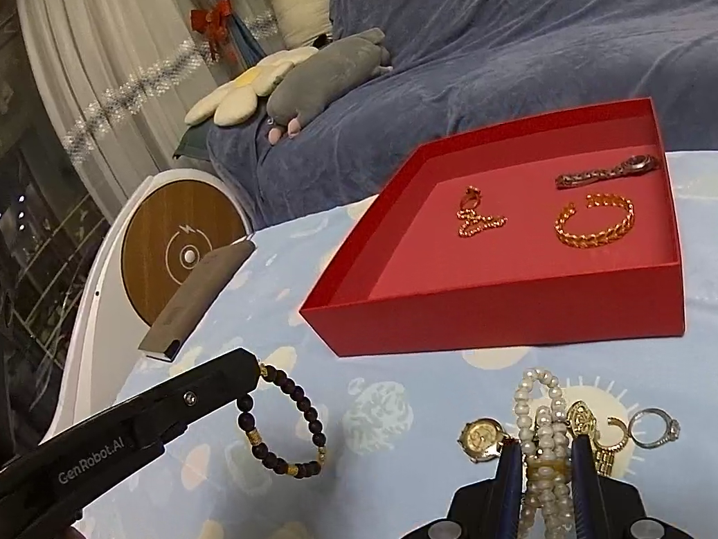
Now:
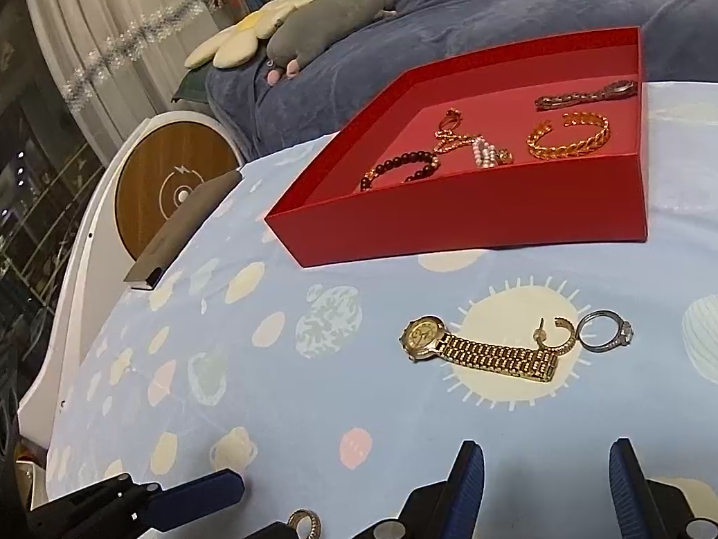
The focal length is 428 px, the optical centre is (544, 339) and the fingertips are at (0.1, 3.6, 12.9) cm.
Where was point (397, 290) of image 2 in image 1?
[444, 388]
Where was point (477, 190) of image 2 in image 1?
[518, 292]
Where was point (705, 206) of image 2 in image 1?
out of view
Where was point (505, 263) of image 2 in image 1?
[551, 361]
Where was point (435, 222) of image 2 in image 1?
[476, 320]
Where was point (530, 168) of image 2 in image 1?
[572, 275]
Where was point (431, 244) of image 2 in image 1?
[474, 340]
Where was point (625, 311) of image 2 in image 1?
[671, 408]
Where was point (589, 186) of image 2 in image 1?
[629, 288]
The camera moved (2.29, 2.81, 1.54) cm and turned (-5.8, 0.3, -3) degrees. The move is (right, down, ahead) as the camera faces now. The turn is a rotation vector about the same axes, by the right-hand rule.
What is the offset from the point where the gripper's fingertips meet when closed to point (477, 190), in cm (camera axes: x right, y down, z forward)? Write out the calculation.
In image 1: (518, 292)
Lens distortion: too large to triangulate
Depth ≈ 19.5 cm
Right of the camera ≈ -3.2 cm
Down from the camera ≈ -7.1 cm
Offset = (right, down, depth) − fingertips = (-3.2, -7.1, 19.5) − (0.1, 3.6, 12.9) = (-3.3, -10.7, 6.6) cm
Between the fingers? no
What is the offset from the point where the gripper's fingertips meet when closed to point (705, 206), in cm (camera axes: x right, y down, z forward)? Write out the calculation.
In image 1: out of view, so can't triangulate
Depth ≈ 21.2 cm
Right of the camera ≈ 8.7 cm
Down from the camera ≈ -7.2 cm
Offset = (right, down, depth) − fingertips = (8.7, -7.2, 21.2) − (0.1, 3.6, 12.9) = (8.6, -10.8, 8.3) cm
Between the fingers? no
